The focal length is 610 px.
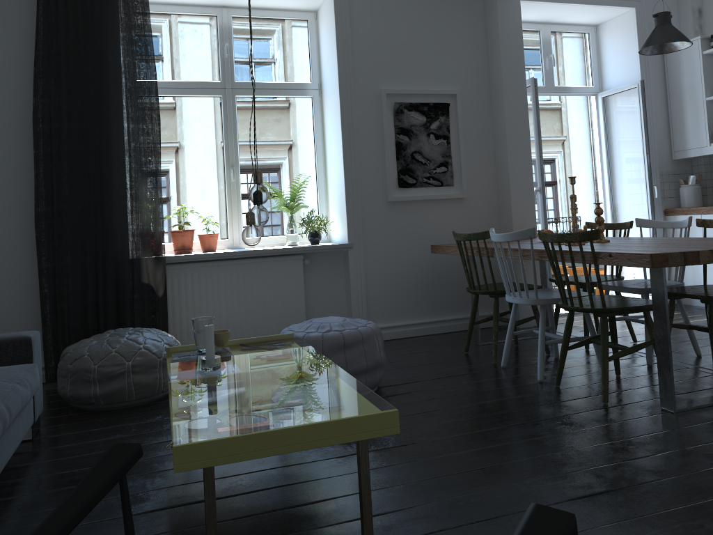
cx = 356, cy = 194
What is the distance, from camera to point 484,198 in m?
5.11

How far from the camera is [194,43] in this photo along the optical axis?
194 inches

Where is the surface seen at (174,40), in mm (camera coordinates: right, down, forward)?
(-1452, -1230, 4889)

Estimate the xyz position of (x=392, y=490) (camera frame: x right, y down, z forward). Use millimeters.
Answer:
(123, 1015, 2105)

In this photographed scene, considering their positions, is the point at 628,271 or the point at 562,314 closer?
the point at 562,314

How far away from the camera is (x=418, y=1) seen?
503cm

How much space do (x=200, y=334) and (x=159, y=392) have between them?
979 mm

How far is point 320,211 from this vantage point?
5157mm

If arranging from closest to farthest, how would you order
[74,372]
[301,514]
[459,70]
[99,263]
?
[301,514] → [74,372] → [99,263] → [459,70]

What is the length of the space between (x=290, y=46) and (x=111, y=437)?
338 centimetres

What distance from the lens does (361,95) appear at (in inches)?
190

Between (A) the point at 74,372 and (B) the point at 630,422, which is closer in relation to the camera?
(B) the point at 630,422

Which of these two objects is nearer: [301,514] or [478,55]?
[301,514]

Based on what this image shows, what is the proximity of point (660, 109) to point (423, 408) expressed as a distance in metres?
4.15

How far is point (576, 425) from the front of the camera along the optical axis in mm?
2644

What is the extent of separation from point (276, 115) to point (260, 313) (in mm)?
1640

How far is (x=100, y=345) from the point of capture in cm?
334

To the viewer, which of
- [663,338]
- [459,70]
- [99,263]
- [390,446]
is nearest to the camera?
[390,446]

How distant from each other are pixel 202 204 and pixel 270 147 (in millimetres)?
720

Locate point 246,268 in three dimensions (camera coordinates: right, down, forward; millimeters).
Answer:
(-803, 543, 4491)

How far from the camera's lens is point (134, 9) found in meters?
4.21

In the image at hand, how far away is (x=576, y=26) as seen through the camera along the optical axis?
19.9ft

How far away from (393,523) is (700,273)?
4511 millimetres
